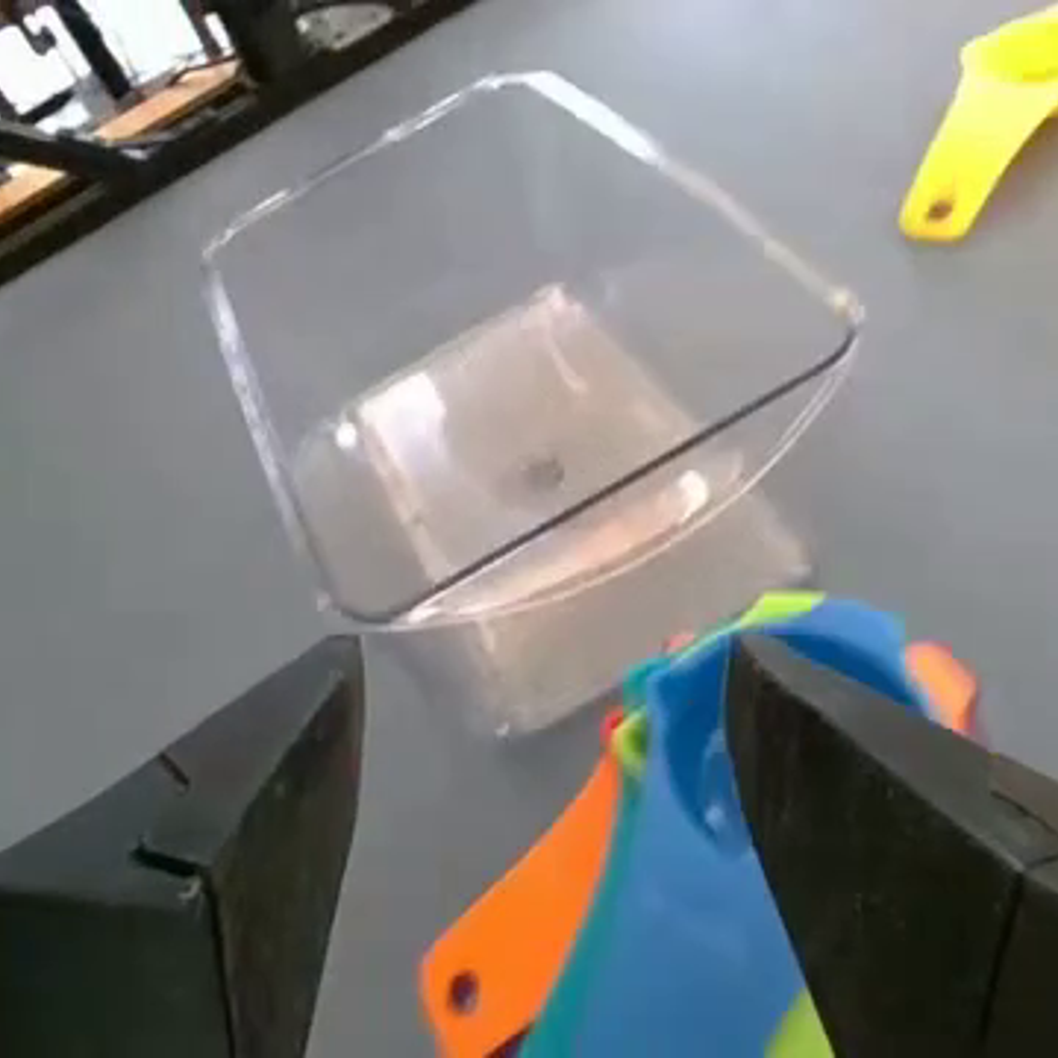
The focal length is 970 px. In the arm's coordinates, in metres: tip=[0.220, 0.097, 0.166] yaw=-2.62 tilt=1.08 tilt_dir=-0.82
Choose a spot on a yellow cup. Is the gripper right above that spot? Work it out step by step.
Yellow cup: at (1009, 107)
Spot straight below the gripper: (757, 959)
Gap right in the image ~ 0.149 m
Gap up in the image ~ 0.323 m
Image right, in the arm's axes = (cos(yaw), sin(yaw)) = (cos(-2.62), sin(-2.62)) = (-0.867, -0.498)
Image up, in the arm's axes = (-sin(yaw), cos(yaw)) = (0.498, -0.867)
Move = gap right * image right + gap up * image up = 0.149 * (-0.867, -0.498) + 0.323 * (0.498, -0.867) = (0.032, -0.354) m
Goal = tip + move = (0.220, 0.097) + (0.032, -0.354) = (0.252, -0.257) m
Distance to move = sqrt(0.032**2 + (-0.354)**2) = 0.355 m
Lined up (within 0.02 m)? 0.355 >= 0.02, so no
